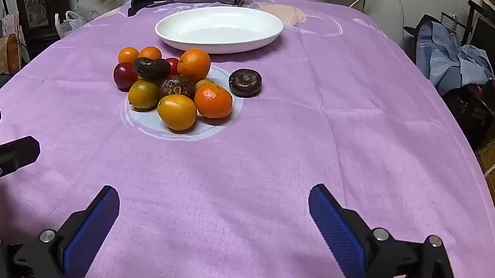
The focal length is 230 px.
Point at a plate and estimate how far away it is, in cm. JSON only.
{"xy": [219, 30], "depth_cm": 46.7}
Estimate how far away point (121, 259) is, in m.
0.136
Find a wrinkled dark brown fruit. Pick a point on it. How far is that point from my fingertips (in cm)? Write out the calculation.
Where the fingertips would meet: pixel (217, 184), depth ~ 12.9 cm
Wrinkled dark brown fruit: pixel (243, 81), depth ~ 28.6 cm
Forward = object depth - fingertip depth = 28.6 - 12.9 = 15.7 cm
Right of the fingertips ~ 3.5 cm
Down from the fingertips ~ -8.8 cm
Distance = sqrt(forward**2 + right**2 + down**2) = sqrt(15.7**2 + 3.5**2 + (-8.8)**2) = 18.3 cm
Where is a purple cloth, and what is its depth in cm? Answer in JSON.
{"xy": [215, 248], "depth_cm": 14.5}
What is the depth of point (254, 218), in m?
0.163
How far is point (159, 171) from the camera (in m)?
0.203
